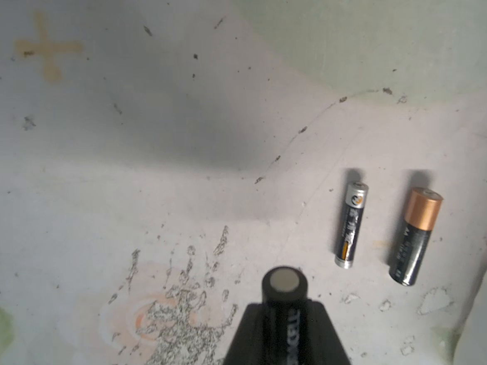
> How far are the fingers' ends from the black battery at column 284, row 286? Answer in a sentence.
The black battery at column 284, row 286 is 1.7 cm away.
